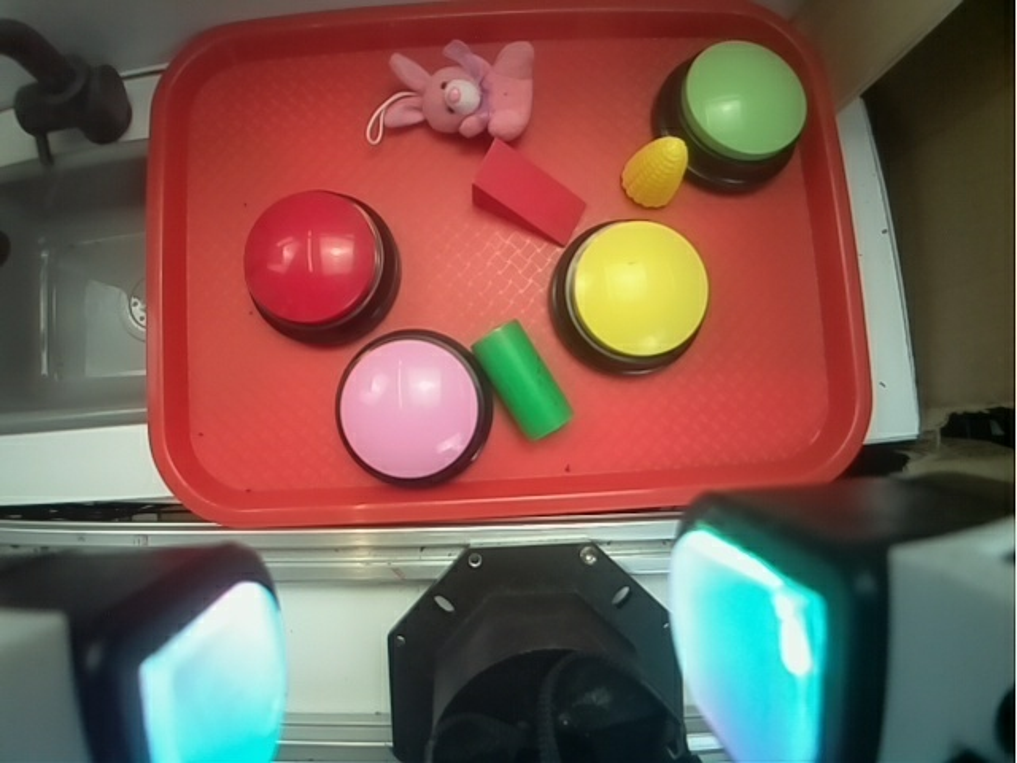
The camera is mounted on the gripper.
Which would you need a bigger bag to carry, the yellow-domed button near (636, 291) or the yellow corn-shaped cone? the yellow-domed button
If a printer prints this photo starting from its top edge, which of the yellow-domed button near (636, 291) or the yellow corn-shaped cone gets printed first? the yellow corn-shaped cone
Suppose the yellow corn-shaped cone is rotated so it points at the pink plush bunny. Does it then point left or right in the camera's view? left
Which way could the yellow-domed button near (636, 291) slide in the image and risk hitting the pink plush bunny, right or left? left
